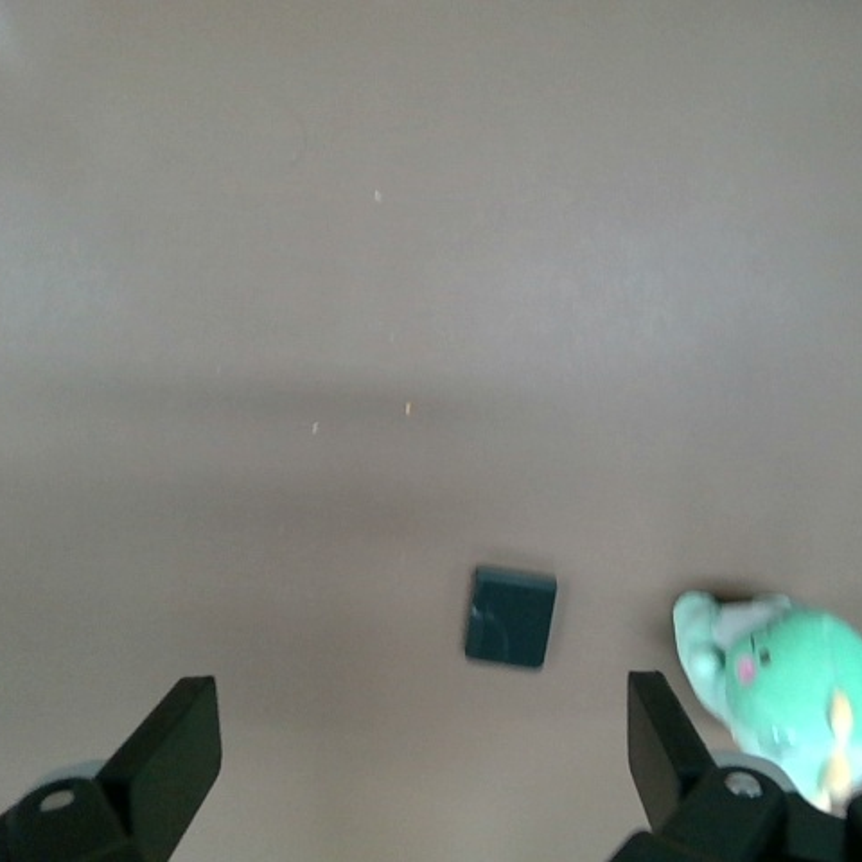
To drop the plush out of the shot soonest, which way should the camera pan, left or right? -> left
Is it wrong to say that the plush sits right of the phone from the camera's point of view? -> no
